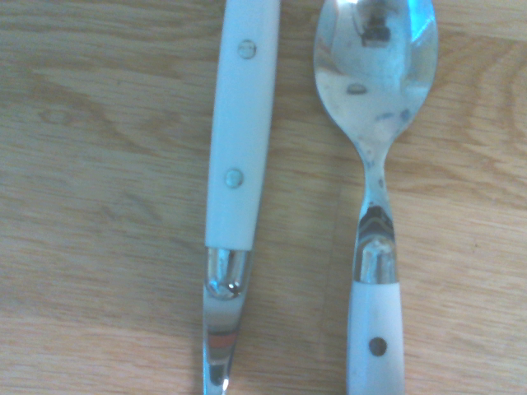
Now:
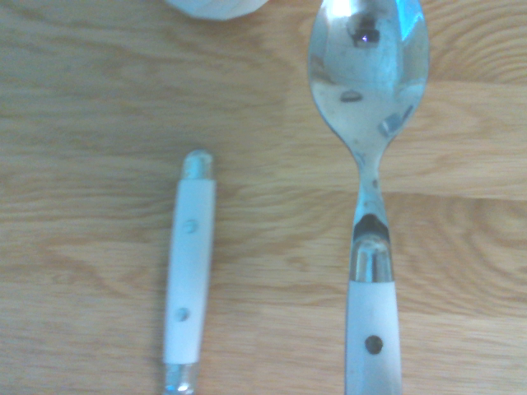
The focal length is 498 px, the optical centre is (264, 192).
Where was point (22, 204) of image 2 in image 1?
out of view
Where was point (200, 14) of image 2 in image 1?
out of view
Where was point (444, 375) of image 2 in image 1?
out of view
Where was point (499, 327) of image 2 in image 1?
out of view
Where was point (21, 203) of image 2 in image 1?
out of view
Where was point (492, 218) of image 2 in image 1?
out of view
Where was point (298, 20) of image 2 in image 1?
out of view
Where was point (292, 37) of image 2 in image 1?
out of view
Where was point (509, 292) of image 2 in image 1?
out of view
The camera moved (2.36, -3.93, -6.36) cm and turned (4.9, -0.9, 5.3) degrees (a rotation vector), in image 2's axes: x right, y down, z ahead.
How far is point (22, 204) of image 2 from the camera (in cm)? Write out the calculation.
In image 1: out of view, so can't triangulate
Estimated depth ≈ 21.5 cm
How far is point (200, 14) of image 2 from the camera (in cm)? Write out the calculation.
In image 1: out of view, so can't triangulate
Estimated depth ≈ 20.8 cm
